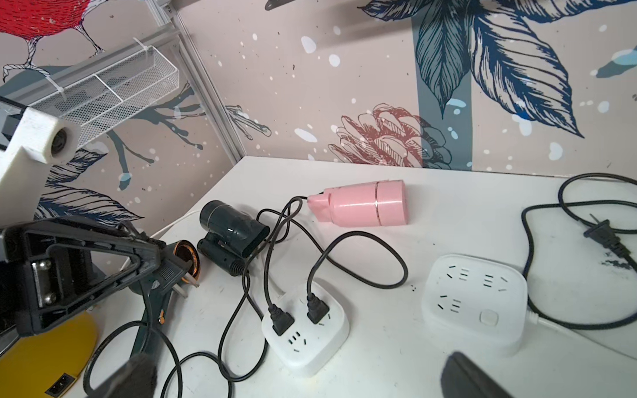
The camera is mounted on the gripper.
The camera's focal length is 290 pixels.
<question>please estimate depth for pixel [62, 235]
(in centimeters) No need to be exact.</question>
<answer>approx. 18cm</answer>
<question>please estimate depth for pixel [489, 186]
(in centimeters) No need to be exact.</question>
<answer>approx. 50cm</answer>
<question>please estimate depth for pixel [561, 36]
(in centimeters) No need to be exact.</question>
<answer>approx. 40cm</answer>
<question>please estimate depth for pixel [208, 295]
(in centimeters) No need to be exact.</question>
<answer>approx. 50cm</answer>
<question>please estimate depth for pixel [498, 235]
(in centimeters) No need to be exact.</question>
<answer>approx. 43cm</answer>
